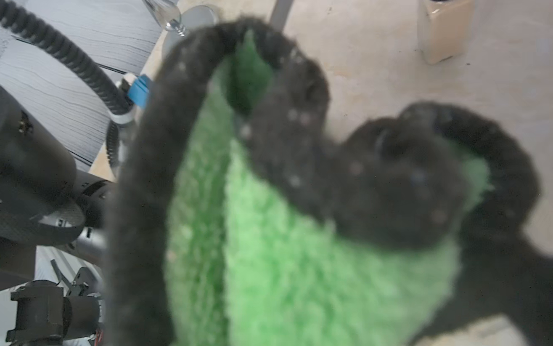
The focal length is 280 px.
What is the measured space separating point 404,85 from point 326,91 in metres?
0.347

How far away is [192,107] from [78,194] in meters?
0.156

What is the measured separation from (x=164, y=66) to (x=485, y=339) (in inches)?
13.56

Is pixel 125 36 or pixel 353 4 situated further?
pixel 125 36

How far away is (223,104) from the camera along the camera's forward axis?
61 millimetres

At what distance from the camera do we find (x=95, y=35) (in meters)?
0.559

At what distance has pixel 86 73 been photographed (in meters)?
0.123

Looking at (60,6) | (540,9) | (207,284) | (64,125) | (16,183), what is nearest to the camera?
(207,284)

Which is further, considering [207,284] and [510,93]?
[510,93]

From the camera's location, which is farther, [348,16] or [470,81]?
[348,16]

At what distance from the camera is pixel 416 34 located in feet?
1.256

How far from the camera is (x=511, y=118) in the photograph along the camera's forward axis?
1.039 ft

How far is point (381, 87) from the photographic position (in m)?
0.381

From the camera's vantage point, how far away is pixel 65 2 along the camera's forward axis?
50.2 cm

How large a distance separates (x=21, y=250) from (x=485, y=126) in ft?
0.835

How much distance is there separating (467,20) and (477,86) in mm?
68

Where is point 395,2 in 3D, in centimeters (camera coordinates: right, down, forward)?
(16.1, -21.8, 40.8)

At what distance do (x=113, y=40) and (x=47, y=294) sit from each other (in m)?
0.489

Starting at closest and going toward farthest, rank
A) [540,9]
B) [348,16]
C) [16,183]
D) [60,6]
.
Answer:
[16,183] → [540,9] → [348,16] → [60,6]

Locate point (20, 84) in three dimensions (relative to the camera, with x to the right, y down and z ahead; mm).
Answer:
(-488, -157, 492)

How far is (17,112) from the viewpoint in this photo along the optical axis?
0.120 m

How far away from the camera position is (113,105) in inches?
5.54

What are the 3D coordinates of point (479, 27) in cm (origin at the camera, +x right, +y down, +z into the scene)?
(23.3, -15.8, 35.5)
